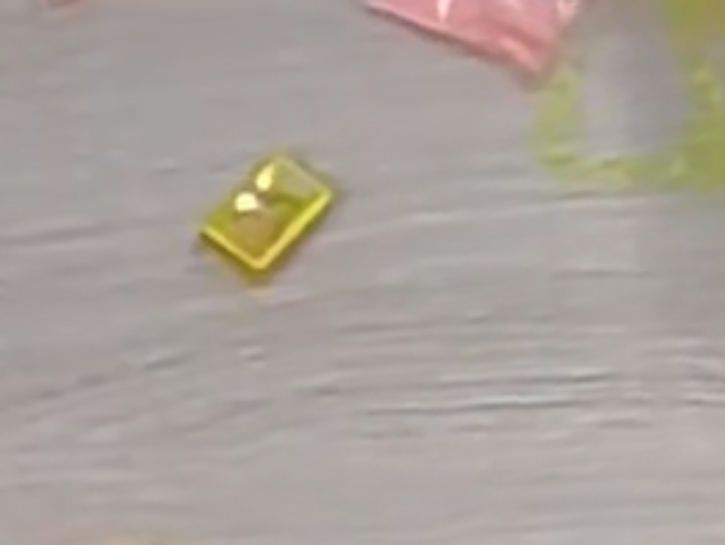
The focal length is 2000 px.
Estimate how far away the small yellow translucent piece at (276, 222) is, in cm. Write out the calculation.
Opposite edges: (313, 167), (225, 259)
True size ≈ 2.7 cm
Size in pixels = sqrt((313 - 225)^2 + (259 - 167)^2) = 127 px
Distance from the camera = focal length * true size / size in pixels = 2000 * 2.7 / 127 = 42.5 cm
